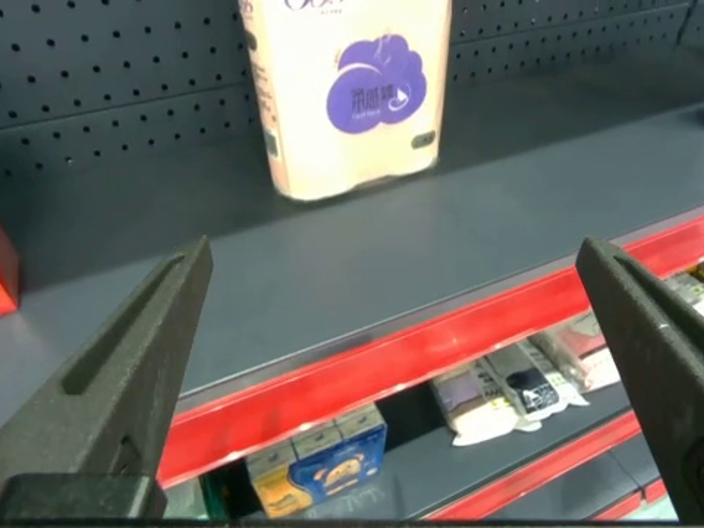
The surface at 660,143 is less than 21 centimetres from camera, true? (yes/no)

No

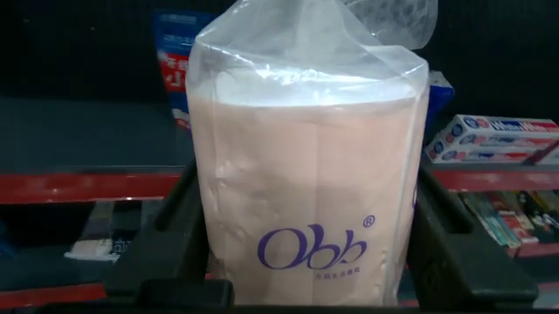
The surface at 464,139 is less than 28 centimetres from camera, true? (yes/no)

No

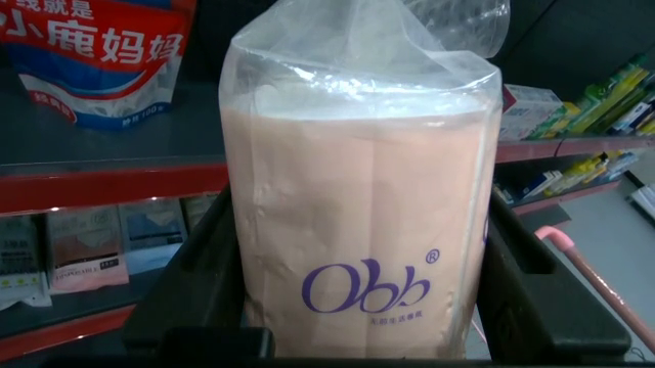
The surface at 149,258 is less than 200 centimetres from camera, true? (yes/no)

Yes

